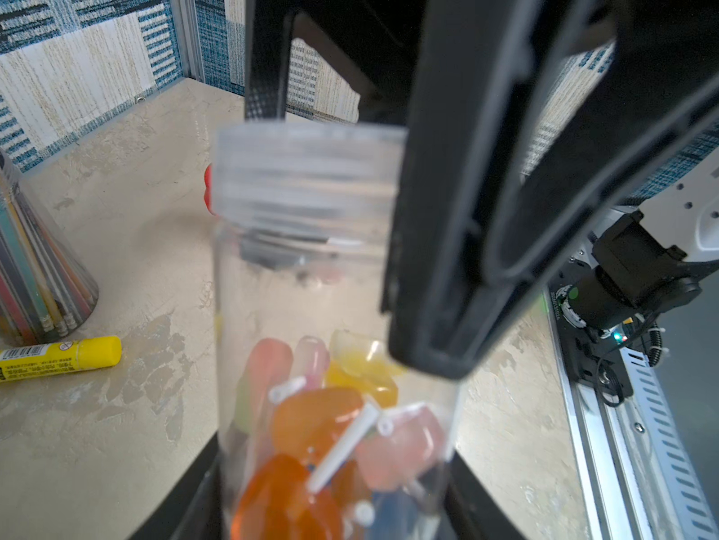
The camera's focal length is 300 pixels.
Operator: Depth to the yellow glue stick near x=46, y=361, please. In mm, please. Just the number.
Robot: 224
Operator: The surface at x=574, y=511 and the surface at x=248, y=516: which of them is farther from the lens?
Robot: surface at x=574, y=511
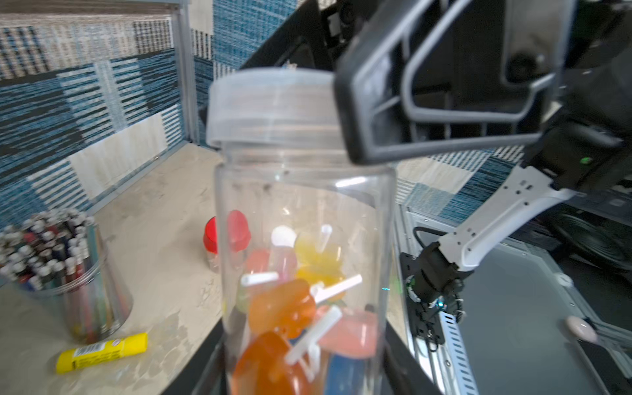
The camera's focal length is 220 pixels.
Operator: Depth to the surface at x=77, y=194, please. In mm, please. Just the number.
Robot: 468
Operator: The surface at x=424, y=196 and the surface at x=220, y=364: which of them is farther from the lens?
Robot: surface at x=424, y=196
